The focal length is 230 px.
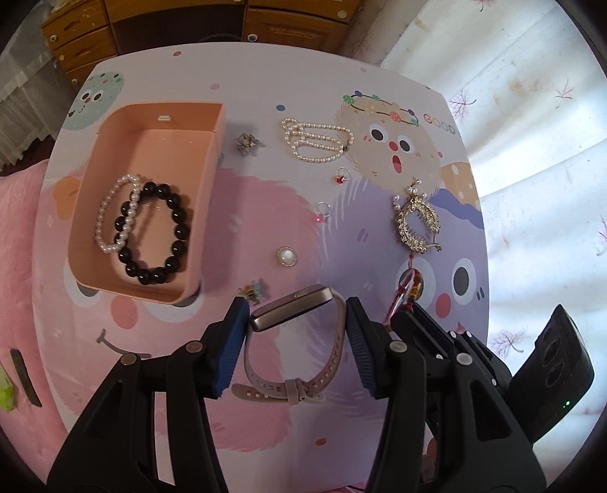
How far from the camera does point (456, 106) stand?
32.9 cm

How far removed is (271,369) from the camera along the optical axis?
0.654 ft

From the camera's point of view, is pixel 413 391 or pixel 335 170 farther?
pixel 335 170

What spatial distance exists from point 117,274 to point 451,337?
0.30 m

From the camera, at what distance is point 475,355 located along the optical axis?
13.6 cm

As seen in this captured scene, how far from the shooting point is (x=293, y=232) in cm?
22.8

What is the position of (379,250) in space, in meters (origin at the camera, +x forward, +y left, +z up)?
(0.247, -0.089, -0.013)

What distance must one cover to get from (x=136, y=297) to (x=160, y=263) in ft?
0.17

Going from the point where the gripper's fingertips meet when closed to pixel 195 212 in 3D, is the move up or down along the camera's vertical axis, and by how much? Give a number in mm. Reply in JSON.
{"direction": "up", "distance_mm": 54}

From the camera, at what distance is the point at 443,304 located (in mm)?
259

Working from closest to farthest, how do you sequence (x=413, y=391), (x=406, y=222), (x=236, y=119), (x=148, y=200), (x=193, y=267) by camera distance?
(x=413, y=391) → (x=193, y=267) → (x=148, y=200) → (x=236, y=119) → (x=406, y=222)

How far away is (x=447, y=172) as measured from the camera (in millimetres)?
302

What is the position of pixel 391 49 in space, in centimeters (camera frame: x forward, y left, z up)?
(36.1, -20.8, 42.2)

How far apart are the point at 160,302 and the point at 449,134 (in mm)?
477

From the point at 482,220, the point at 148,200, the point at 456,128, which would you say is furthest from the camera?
the point at 456,128

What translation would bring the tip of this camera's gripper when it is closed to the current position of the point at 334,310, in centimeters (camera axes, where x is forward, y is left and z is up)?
(9.3, -3.6, -3.7)

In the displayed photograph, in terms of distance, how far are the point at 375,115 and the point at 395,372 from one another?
321mm

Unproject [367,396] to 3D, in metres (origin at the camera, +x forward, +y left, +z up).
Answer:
(0.215, -0.079, -0.182)

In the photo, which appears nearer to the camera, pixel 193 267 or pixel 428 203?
pixel 193 267

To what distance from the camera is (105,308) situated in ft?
0.55

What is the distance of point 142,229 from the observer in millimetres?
191

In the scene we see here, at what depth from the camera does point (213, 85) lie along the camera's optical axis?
238 millimetres

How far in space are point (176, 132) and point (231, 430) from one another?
12.89 inches

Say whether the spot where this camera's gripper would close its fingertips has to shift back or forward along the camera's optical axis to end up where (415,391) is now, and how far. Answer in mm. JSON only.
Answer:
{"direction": "back", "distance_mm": 80}

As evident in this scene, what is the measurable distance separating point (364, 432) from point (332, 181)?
12.13 inches

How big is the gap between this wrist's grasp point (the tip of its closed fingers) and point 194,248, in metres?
0.09
